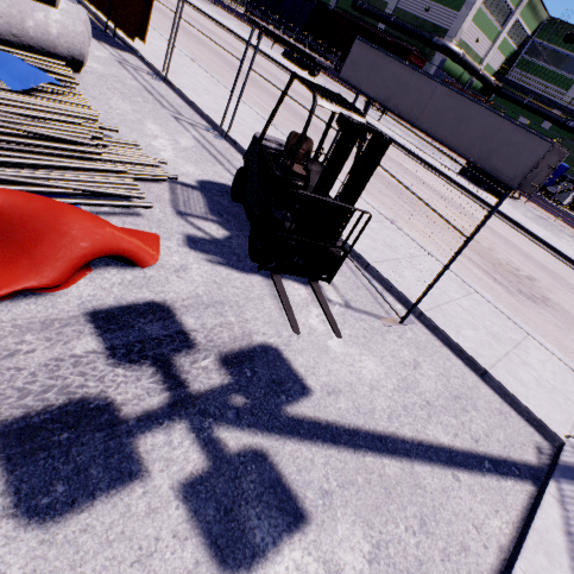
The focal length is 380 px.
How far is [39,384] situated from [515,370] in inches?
247

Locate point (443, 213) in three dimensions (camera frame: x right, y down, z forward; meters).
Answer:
(5.56, -2.60, 13.49)

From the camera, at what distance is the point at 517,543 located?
3483mm

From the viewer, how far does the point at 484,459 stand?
425 cm

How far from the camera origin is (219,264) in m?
4.97

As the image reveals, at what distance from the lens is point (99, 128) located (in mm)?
6222

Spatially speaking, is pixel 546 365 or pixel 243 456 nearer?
pixel 243 456

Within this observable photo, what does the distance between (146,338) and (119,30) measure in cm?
1191

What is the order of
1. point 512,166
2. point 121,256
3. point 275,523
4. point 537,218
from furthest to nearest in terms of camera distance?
point 537,218
point 512,166
point 121,256
point 275,523

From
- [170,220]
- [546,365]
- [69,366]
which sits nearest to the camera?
[69,366]

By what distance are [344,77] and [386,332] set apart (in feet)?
89.4

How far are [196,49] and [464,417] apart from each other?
18.9m

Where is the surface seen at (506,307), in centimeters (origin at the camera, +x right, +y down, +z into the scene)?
(511, 48, 880)

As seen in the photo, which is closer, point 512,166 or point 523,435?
point 523,435

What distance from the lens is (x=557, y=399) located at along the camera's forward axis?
5.78 m

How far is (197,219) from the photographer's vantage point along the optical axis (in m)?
5.62

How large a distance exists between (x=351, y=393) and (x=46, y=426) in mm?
2814

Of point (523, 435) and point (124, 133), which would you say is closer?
point (523, 435)

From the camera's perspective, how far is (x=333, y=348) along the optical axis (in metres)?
4.62

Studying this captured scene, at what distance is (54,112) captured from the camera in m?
5.75

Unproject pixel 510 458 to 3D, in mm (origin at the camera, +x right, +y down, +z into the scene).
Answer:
(2644, 2031, 4460)

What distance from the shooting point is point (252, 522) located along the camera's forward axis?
2.69 metres

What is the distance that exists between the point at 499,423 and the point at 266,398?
3310mm
